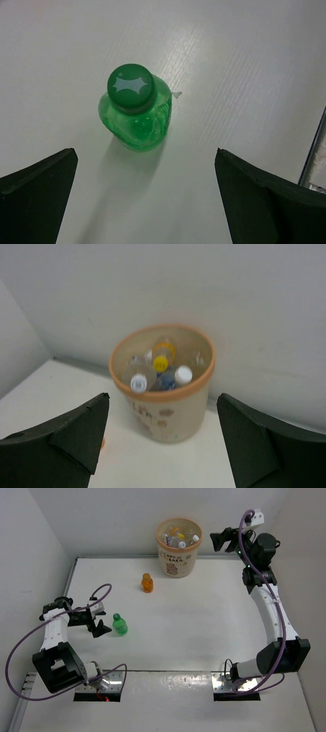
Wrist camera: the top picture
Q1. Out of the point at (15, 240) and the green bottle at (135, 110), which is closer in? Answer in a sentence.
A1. Checking the point at (15, 240) against the green bottle at (135, 110), the one with less depth is the point at (15, 240).

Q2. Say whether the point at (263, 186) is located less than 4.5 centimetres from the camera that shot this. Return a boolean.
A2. False

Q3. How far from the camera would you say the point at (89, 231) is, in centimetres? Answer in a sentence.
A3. The range from the camera to the point at (89, 231) is 27.6 centimetres.

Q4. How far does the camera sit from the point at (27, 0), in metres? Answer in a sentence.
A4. Relative to the camera, the point at (27, 0) sits at a depth of 0.323 metres.

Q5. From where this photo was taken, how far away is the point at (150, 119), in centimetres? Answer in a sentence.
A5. The depth of the point at (150, 119) is 17.6 centimetres.

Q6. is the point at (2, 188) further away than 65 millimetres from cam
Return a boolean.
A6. True

